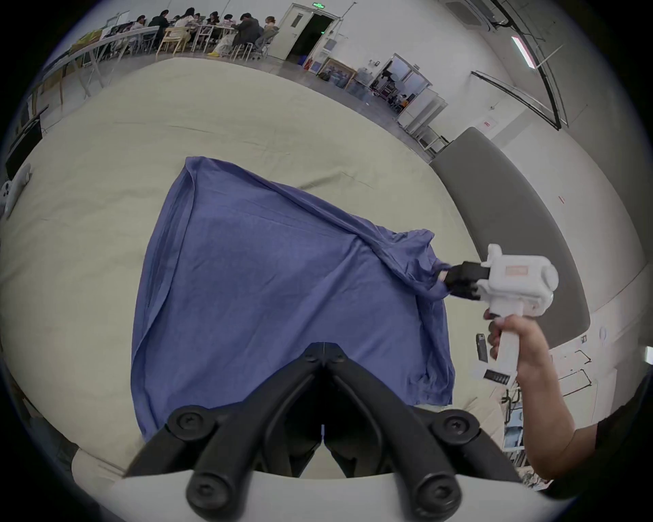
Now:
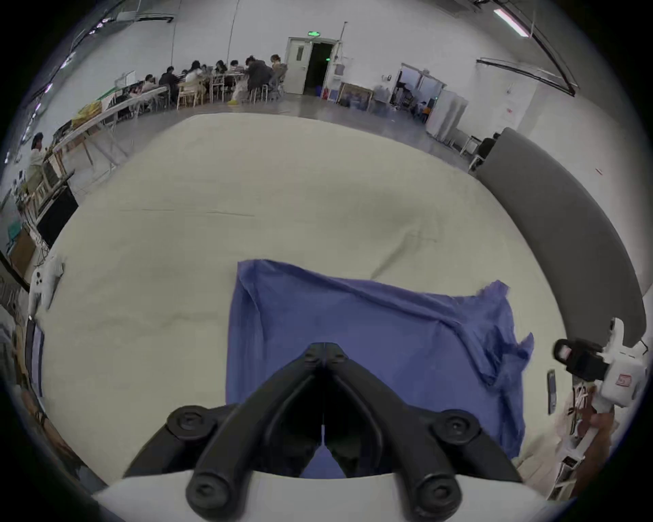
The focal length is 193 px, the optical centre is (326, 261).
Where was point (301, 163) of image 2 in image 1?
[261, 105]
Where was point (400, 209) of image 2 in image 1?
[341, 154]
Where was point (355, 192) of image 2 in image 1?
[302, 134]
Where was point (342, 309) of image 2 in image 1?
[267, 202]
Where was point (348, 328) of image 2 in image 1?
[268, 216]
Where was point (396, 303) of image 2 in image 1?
[317, 210]
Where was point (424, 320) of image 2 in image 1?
[343, 232]
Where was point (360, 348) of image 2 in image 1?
[276, 234]
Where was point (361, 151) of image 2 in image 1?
[320, 109]
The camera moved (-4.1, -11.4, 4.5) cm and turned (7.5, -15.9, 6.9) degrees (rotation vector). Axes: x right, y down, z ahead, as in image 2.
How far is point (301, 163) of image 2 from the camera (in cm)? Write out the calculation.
In image 1: (261, 105)
Lens distortion: too large to triangulate
Depth by eye ≈ 48.1 cm
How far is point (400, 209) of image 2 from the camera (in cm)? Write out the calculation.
In image 1: (341, 154)
Lens distortion: too large to triangulate
Depth by eye ≈ 45.4 cm
